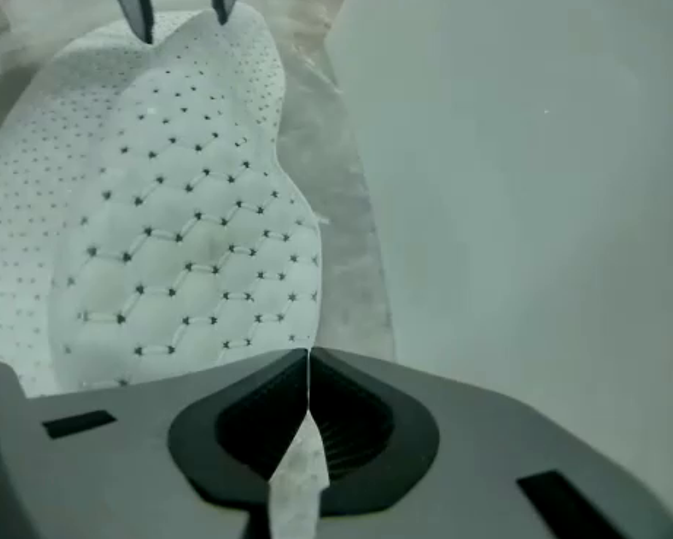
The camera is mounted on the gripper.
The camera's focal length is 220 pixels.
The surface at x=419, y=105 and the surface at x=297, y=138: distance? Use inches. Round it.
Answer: Roughly 5 inches.
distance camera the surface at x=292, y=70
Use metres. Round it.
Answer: Roughly 0.23 metres.
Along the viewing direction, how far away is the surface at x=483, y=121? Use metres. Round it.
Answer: Roughly 0.12 metres.
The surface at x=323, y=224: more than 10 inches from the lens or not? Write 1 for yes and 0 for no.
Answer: 0
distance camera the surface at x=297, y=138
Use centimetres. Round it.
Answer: Roughly 21 centimetres.
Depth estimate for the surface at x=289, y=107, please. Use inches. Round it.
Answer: Roughly 8 inches.
